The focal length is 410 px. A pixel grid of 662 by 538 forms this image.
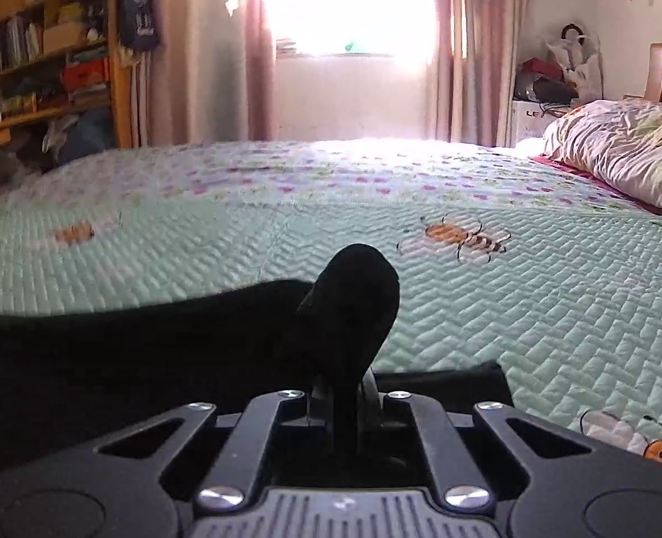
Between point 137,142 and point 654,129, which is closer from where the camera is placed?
point 654,129

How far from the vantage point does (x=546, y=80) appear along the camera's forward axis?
70.70 inches

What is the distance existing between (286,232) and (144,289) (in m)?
0.211

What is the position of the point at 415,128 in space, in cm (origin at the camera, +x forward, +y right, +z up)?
(220.6, 46.5, 78.6)

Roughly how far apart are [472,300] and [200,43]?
215.7cm

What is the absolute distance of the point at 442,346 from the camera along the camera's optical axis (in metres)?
0.313

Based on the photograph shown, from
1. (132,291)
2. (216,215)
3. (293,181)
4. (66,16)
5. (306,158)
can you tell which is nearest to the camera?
(132,291)

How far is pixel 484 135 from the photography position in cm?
208.8

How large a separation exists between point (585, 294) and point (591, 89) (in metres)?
2.030

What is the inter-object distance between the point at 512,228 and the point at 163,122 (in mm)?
2043

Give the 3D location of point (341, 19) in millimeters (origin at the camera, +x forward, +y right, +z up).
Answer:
(2032, 48, 1391)

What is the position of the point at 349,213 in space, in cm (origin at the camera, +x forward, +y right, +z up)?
(61.5, 2.7, 8.2)

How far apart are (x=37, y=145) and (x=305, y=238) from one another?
213.2cm

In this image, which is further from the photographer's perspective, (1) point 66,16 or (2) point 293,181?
(1) point 66,16

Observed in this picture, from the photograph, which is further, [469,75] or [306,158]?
[469,75]

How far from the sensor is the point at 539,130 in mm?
1808

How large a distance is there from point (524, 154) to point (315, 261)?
42.57 inches

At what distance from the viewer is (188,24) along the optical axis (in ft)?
6.134

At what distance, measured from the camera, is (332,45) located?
82.44 inches

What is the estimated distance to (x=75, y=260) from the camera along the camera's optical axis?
0.476 metres

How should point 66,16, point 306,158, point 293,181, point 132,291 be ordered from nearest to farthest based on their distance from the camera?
point 132,291 < point 293,181 < point 306,158 < point 66,16

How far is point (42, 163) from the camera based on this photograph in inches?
73.04

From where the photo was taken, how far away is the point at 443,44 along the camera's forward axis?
195.8cm
